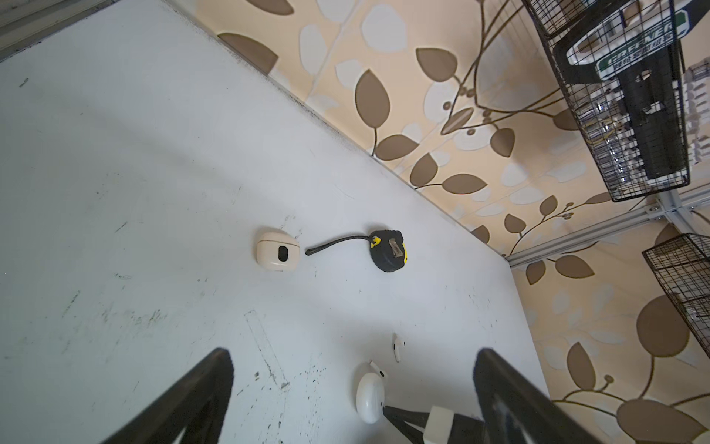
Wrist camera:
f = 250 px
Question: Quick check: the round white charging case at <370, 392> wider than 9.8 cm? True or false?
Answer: false

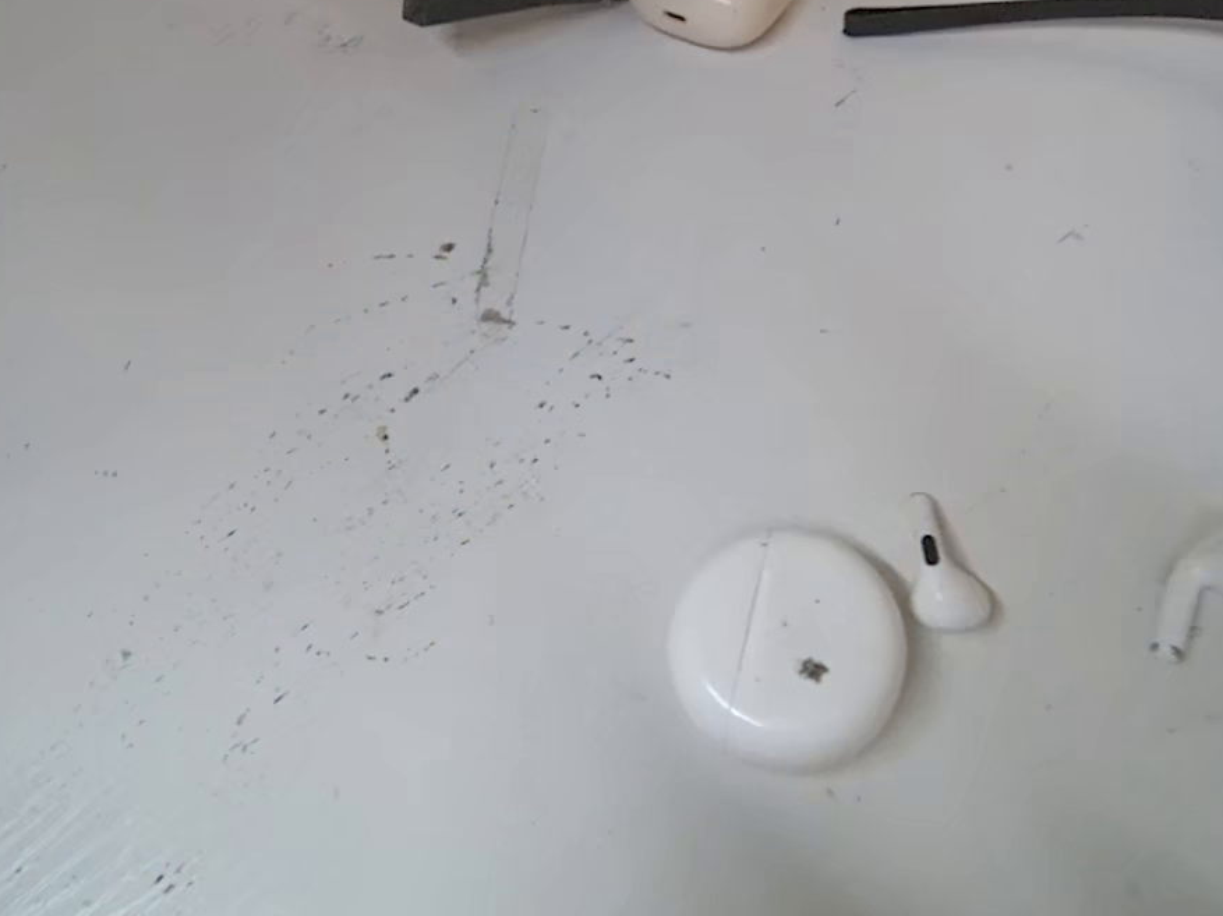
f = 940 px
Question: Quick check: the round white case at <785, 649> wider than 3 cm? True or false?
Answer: true

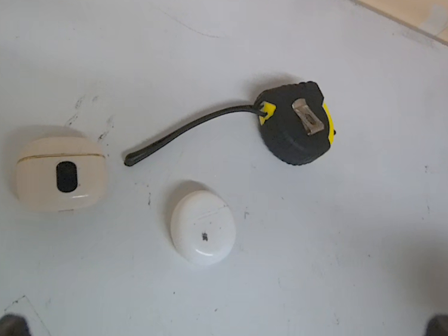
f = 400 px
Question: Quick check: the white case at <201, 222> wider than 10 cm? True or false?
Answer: false

